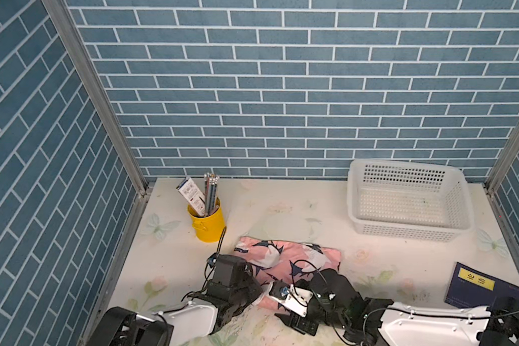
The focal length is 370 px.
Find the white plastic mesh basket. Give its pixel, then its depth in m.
(401, 201), 1.190 m
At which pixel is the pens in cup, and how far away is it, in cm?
(210, 182), 99.6 cm
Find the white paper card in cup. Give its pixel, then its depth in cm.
(186, 187), 98.4 cm
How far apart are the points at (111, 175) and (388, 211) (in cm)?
84.5
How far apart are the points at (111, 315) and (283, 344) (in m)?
0.48
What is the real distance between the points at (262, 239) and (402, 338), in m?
0.57
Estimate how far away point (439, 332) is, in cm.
53.4
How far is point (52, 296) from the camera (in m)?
0.83
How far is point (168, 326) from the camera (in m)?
0.49
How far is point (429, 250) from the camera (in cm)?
107.2
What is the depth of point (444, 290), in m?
0.98
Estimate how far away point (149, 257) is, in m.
1.07
